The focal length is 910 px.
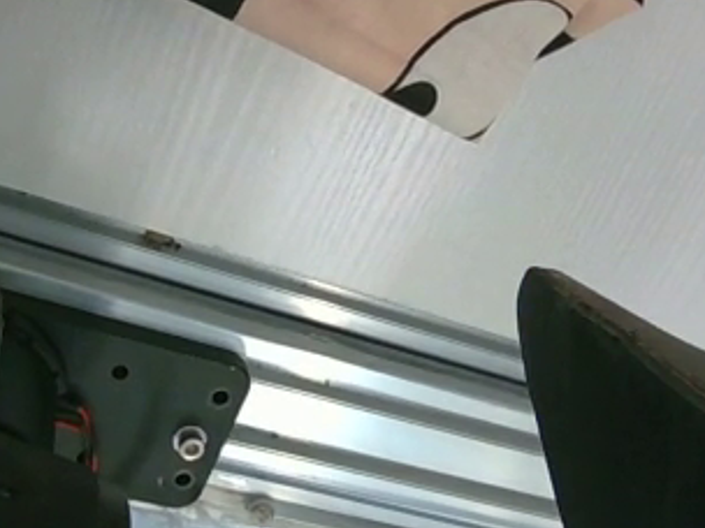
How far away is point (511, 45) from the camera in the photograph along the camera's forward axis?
0.940 feet

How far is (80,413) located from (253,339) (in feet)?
0.235

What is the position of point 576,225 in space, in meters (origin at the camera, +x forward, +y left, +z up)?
(0.366, -0.087, 0.016)

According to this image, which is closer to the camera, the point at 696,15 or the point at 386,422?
the point at 696,15

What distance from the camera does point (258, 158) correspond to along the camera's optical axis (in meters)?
0.318

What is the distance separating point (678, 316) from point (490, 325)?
8.3 cm

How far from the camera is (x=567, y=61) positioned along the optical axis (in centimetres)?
33.1

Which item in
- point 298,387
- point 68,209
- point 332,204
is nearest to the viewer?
point 68,209

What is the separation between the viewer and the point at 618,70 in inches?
13.32

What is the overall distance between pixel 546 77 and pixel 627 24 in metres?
0.034

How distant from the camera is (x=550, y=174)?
13.86 inches

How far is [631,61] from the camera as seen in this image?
338 mm

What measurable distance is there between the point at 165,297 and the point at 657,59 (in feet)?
0.662

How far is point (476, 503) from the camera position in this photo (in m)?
0.424

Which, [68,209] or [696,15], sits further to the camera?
[696,15]

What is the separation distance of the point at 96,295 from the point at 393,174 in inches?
4.61

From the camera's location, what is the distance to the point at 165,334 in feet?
1.122

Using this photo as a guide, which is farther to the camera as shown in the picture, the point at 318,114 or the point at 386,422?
the point at 386,422

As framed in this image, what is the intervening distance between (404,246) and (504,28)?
0.100 meters

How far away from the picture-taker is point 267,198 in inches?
12.88

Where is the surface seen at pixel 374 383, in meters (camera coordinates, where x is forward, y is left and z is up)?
(0.379, -0.008, -0.048)

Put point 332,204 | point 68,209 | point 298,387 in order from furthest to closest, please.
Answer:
1. point 298,387
2. point 332,204
3. point 68,209

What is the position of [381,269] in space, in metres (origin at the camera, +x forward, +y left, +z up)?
(0.354, -0.010, -0.002)
